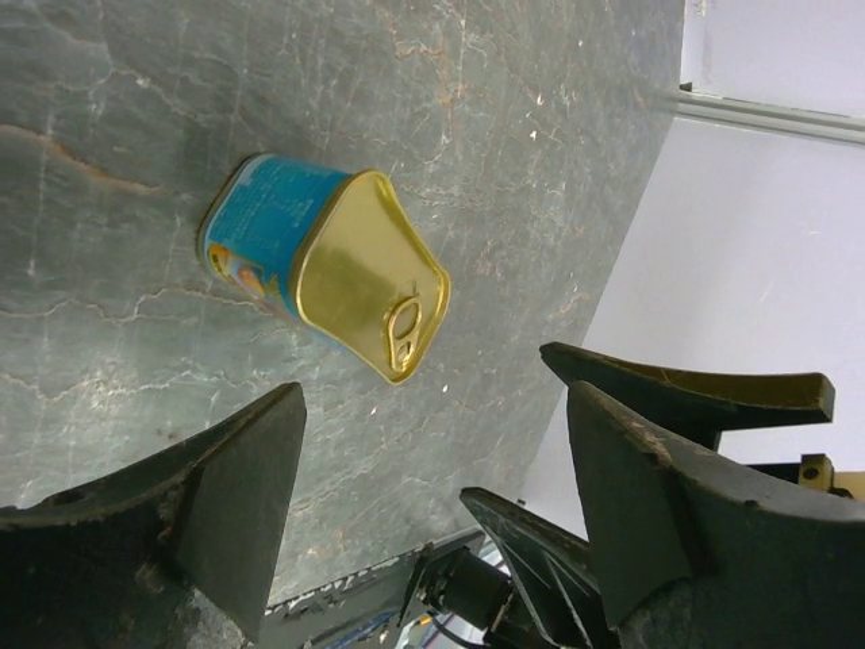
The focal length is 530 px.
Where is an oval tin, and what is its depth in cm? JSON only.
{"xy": [319, 244], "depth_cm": 15.8}
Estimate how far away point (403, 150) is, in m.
0.263
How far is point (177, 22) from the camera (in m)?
0.149
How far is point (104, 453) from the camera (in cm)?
17.7
